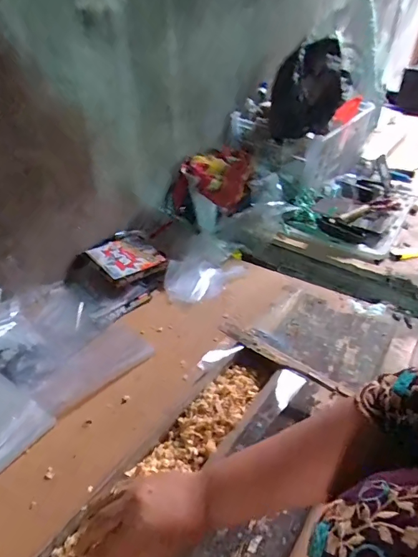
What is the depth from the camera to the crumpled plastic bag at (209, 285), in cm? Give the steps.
Opposite edges: (166, 271), (244, 273)
Real span across the line of sight ~ 17.4 cm
Apparent span = sqrt((244 - 166)**2 + (273 - 271)**2) = 78 px
Focal length ~ 390 px
Distance from the camera = focal length * real span / apparent span = 390 * 17.4 / 78 = 87.0 cm
